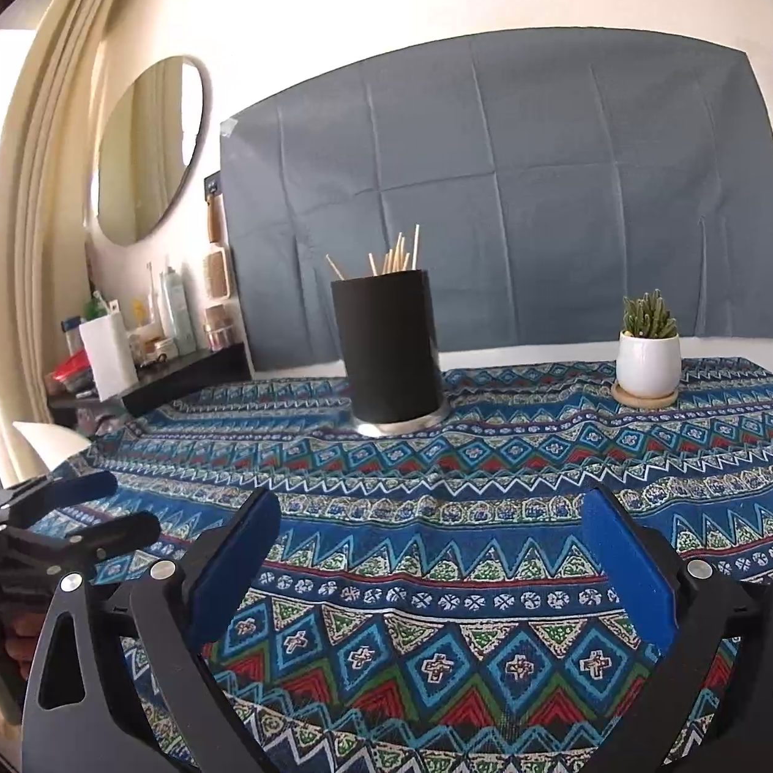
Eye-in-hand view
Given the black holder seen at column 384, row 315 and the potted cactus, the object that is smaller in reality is the potted cactus.
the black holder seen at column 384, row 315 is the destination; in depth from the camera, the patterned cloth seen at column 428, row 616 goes farther
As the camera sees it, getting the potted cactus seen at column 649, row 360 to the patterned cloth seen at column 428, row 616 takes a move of 23.2 centimetres to the left, 14.5 centimetres down and 17.7 centimetres back.
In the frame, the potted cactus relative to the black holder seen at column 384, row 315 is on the right.
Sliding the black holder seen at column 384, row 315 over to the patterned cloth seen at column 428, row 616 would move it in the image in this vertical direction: down.
